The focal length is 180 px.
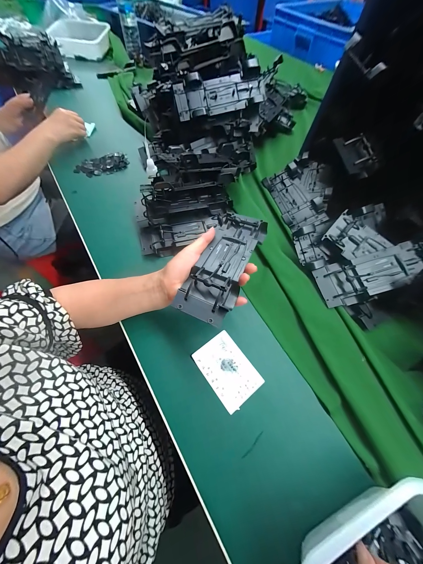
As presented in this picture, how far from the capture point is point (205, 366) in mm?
292

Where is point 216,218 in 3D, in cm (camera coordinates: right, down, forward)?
(1.0, -13.9, 40.1)

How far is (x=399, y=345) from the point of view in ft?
1.025

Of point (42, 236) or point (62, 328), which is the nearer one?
point (62, 328)

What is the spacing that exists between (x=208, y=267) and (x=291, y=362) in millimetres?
202

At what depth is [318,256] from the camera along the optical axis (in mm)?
356

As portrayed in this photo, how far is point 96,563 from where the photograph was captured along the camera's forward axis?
0.152m

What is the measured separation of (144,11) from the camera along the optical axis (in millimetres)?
763

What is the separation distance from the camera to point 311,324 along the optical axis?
32.0 cm

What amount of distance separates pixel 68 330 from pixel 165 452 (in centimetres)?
27.0

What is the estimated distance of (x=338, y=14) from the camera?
1.003m

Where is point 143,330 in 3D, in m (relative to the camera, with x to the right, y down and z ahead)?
(-0.112, 0.081, 0.307)

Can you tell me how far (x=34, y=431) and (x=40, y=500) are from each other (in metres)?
0.050

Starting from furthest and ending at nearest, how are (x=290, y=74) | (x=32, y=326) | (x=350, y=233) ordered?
(x=290, y=74)
(x=350, y=233)
(x=32, y=326)

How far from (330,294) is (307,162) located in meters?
0.366

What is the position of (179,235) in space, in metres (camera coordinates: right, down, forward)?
(-0.066, -0.096, 0.385)

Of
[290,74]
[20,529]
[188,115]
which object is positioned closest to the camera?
[20,529]

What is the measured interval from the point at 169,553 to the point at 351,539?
1.121m

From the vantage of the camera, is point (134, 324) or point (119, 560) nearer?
point (119, 560)

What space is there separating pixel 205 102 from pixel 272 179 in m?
0.224

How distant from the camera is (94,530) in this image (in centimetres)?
16.3

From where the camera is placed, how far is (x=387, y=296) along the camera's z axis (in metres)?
0.316

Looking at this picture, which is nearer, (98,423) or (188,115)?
(98,423)
